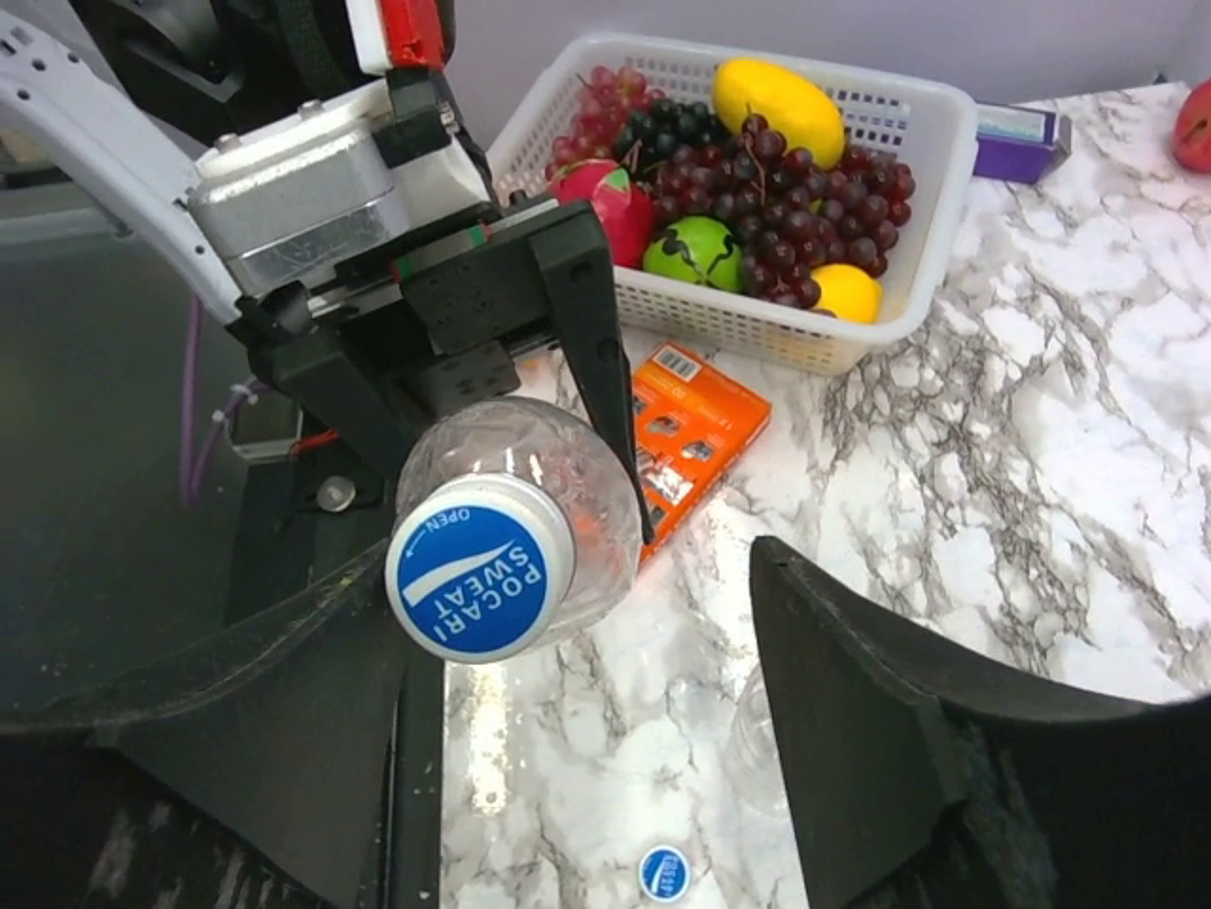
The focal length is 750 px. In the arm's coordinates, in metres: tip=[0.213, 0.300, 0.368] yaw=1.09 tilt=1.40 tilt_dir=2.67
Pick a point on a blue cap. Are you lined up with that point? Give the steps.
Blue cap: at (477, 570)
Where the gripper would land if lowered vertically: (580, 556)
Offset right in the image ≈ -0.014 m
Offset up in the image ≈ -0.013 m
Image right, in the arm's axes = (cos(yaw), sin(yaw)) = (cos(1.09), sin(1.09)) = (0.462, 0.887)
Image up, in the arm's axes = (-sin(yaw), cos(yaw)) = (-0.887, 0.462)
Move = offset right × image right + offset up × image up = -0.014 × (0.462, 0.887) + (-0.013) × (-0.887, 0.462) = (0.005, -0.018) m
Target = tip + move = (0.213, 0.300) + (0.005, -0.018) = (0.218, 0.282) m
Distance to move = √(0.005² + (-0.018)²) = 0.019 m
Lined up (within 0.02 m)? 0.019 < 0.02, so yes
